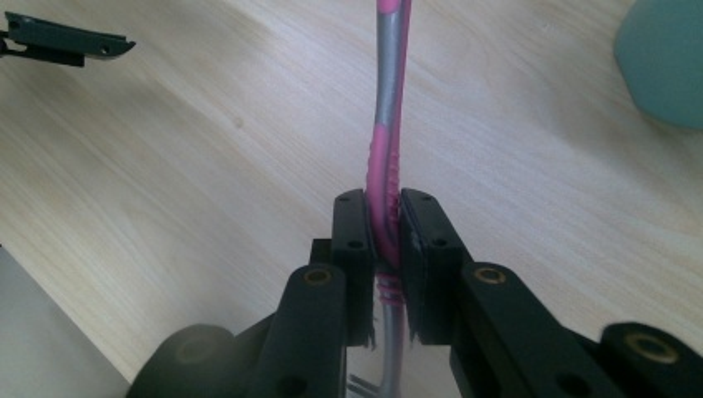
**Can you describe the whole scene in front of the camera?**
A black gripper holds a pink and grey toothbrush between its jaws above a light wood-grain surface. A teal object is partly visible at the upper right, and a black part pokes in at the upper left. A plain grey area shows in the lower-left corner.

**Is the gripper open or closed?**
Closed on an object

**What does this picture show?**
It shows a black two-jawed gripper grasping a pink and grey toothbrush over a light wooden surface.

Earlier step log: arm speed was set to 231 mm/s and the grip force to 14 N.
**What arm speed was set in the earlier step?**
The arm speed was set to 231 mm/s.

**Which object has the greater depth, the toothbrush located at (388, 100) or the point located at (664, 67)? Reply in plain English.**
My answer is the point located at (664, 67).

